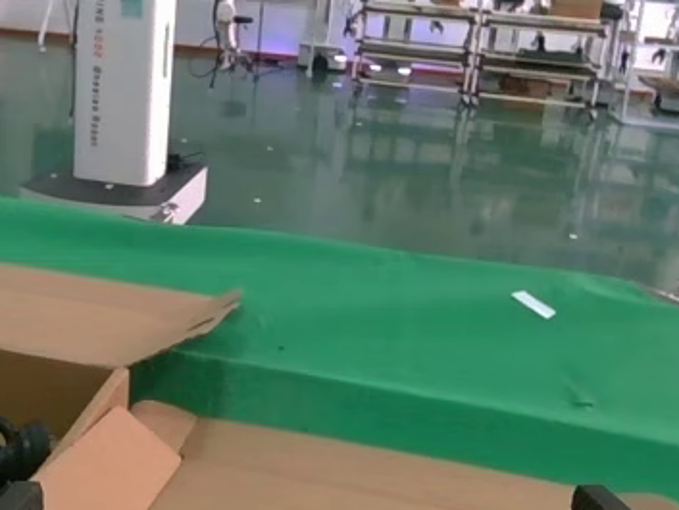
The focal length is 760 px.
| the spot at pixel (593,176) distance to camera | 4.4 m. |
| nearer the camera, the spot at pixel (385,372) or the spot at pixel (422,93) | The spot at pixel (385,372). |
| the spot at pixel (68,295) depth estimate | 0.6 m. |
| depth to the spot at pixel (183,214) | 2.7 m. |
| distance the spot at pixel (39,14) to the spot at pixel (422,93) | 3.6 m. |
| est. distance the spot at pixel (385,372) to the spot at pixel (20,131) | 4.0 m. |
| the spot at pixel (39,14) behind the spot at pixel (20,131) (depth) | 2.5 m. |
